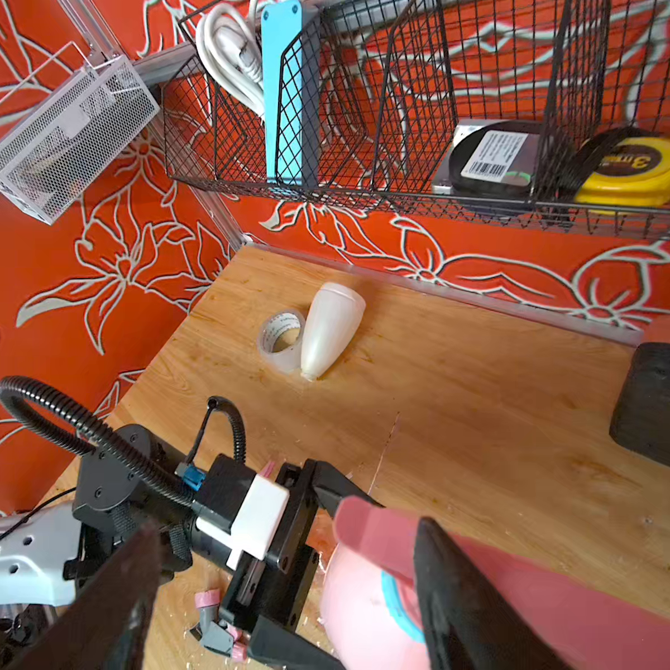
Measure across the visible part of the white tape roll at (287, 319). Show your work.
Actual size: about 10.1 cm
Edge pixels: (276, 368), (283, 311)
Apparent size = sqrt((283 - 276)^2 + (368 - 311)^2) = 57 px
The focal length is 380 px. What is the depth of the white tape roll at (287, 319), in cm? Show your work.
Depth = focal length * actual size / apparent size = 380 * 10.1 / 57 = 67.3 cm
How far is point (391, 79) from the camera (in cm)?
40.2
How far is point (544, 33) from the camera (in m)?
0.299
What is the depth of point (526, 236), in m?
0.456
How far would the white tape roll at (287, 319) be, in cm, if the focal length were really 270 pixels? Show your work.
Depth = focal length * actual size / apparent size = 270 * 10.1 / 57 = 47.8 cm
